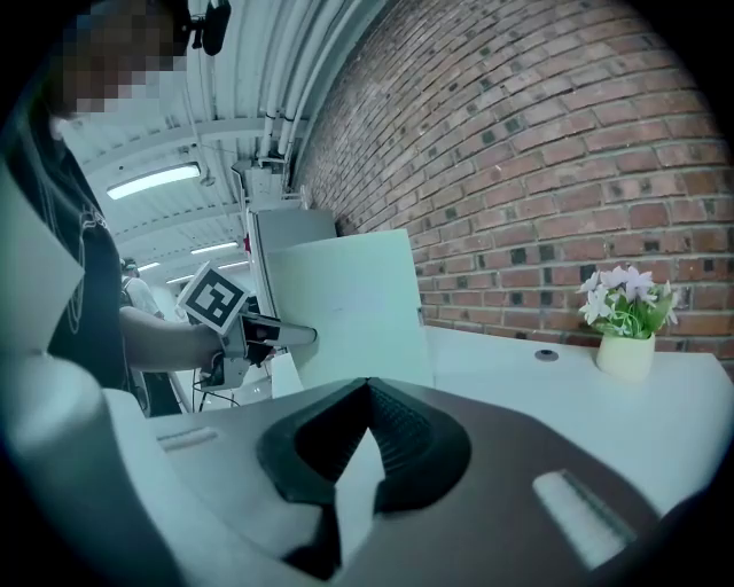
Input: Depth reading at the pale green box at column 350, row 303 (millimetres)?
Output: 280 millimetres.
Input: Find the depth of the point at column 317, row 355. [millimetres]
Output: 273 millimetres.
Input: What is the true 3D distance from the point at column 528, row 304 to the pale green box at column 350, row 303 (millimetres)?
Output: 486 millimetres.
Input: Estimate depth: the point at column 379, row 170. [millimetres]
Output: 755 millimetres.
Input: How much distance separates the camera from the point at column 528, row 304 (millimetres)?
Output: 378 millimetres.
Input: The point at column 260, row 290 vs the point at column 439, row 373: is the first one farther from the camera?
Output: Yes.
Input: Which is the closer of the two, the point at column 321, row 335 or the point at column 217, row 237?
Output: The point at column 321, row 335.
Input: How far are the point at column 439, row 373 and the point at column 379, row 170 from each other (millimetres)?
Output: 887 millimetres.
